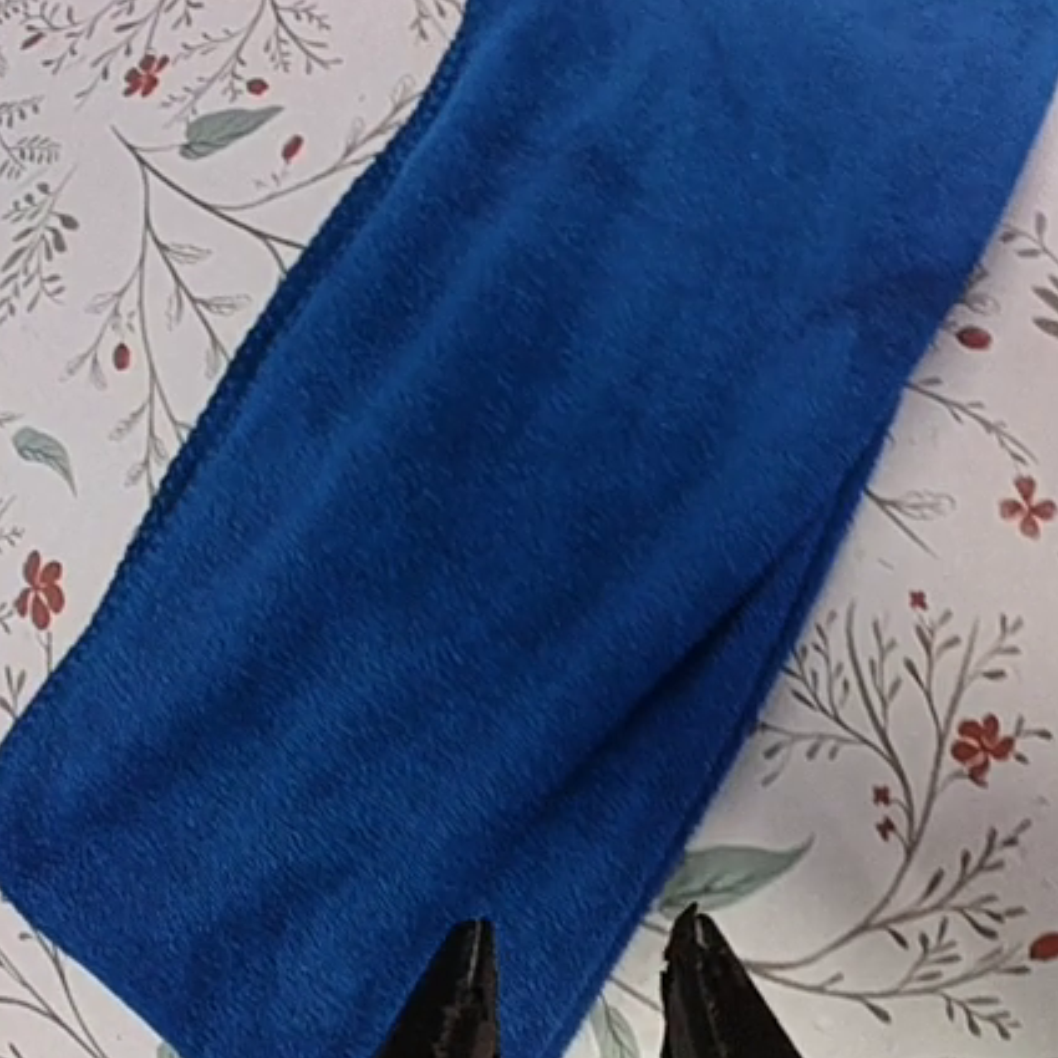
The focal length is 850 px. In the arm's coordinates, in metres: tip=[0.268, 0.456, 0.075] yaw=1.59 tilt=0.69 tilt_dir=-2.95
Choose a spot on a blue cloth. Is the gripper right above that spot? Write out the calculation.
Blue cloth: pixel (434, 646)
Spot straight below the gripper: (624, 865)
Error right in the picture ≈ -0.035 m
Error up in the picture ≈ 0.044 m
Picture right, in the arm's axes = (cos(yaw), sin(yaw)) = (cos(1.59), sin(1.59)) = (-0.019, 1.000)
Picture up, in the arm's axes = (-sin(yaw), cos(yaw)) = (-1.000, -0.019)
Move = error right × picture right + error up × picture up = -0.035 × (-0.019, 1.000) + 0.044 × (-1.000, -0.019) = (-0.043, -0.036) m
New position = tip + move = (0.268, 0.456) + (-0.043, -0.036) = (0.225, 0.420) m
Length of the move = √((-0.043)² + (-0.036)²) = 0.056 m
Lined up (within 0.02 m)? 0.056 ≥ 0.02, so no
